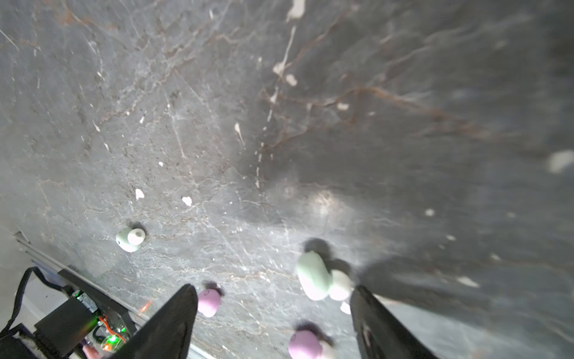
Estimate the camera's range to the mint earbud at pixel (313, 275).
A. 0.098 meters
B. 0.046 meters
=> A
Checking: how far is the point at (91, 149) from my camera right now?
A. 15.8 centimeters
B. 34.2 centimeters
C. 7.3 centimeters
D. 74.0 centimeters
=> A
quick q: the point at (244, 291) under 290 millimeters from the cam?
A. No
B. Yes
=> B
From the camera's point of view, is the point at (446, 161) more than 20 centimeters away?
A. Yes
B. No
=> B
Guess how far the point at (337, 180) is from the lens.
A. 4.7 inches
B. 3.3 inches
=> B
